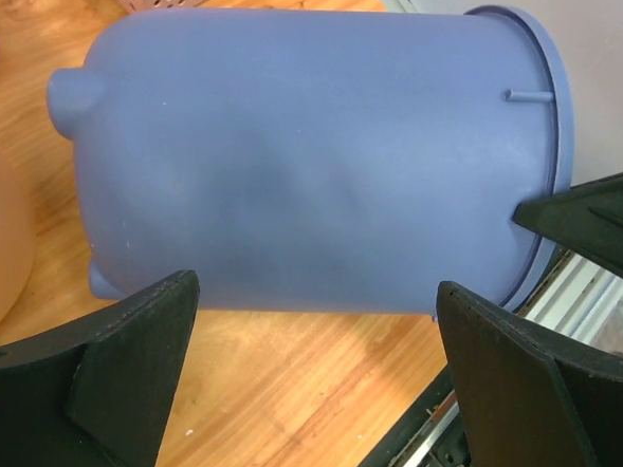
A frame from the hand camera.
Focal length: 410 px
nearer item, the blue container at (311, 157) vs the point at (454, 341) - The point at (454, 341)
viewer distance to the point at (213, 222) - 22.6 centimetres
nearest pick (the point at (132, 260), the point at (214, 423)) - The point at (132, 260)
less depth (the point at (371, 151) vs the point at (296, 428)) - The point at (371, 151)
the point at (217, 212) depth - 22.4 centimetres
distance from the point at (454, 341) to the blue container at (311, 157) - 12.4 centimetres
